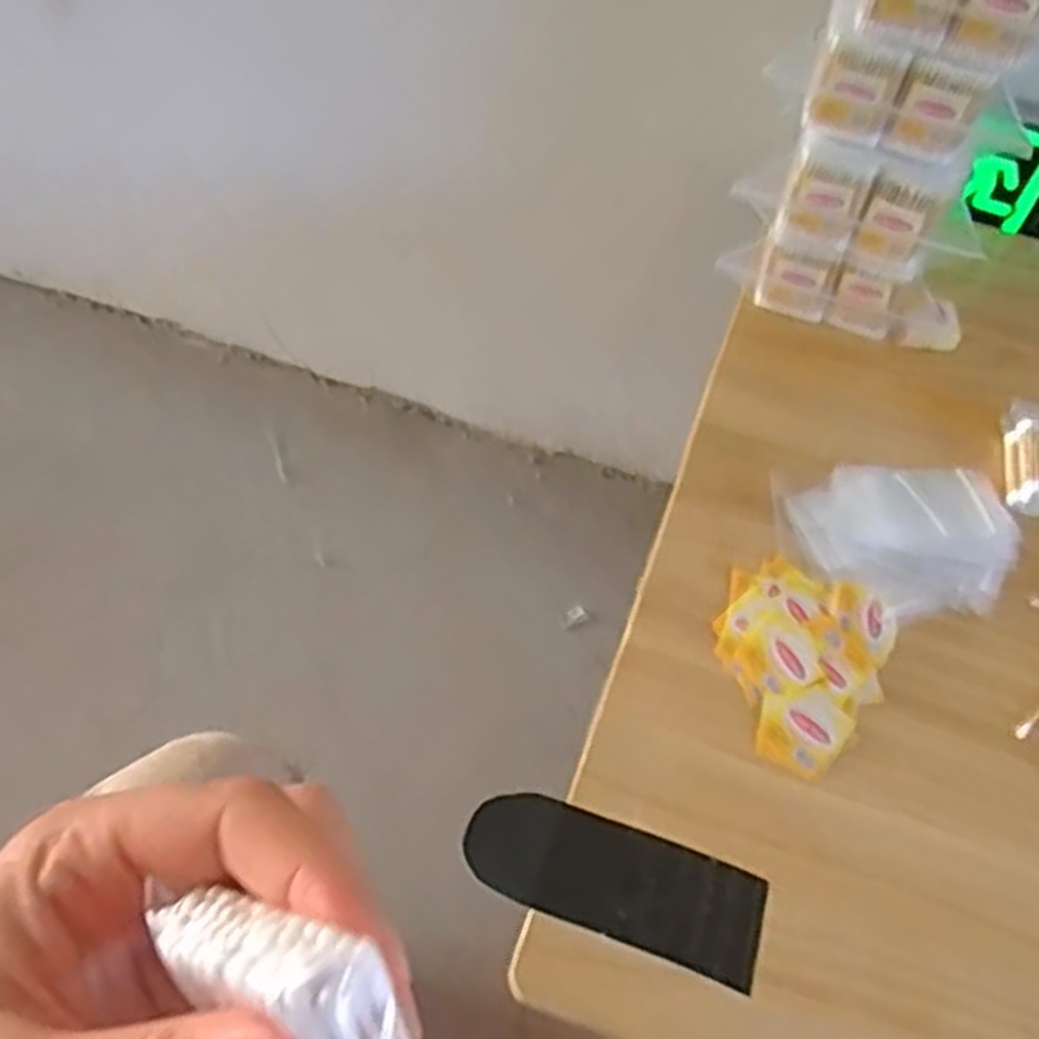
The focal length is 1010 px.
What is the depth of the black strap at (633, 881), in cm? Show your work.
Opposite edges: (469, 820), (761, 936)
Real size ≈ 17.5 cm
Size in the image = sqrt((761 - 469)^2 + (936 - 820)^2) = 314 px
Depth = focal length * real size / size in the image = 1010 * 17.5 / 314 = 56.3 cm
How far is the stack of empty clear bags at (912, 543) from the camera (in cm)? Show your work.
Opposite edges: (776, 520), (1019, 528)
Real size ≈ 17.1 cm
Size in the image = sqrt((1019 - 776)^2 + (528 - 520)^2) = 243 px
Depth = focal length * real size / size in the image = 1010 * 17.1 / 243 = 71.1 cm
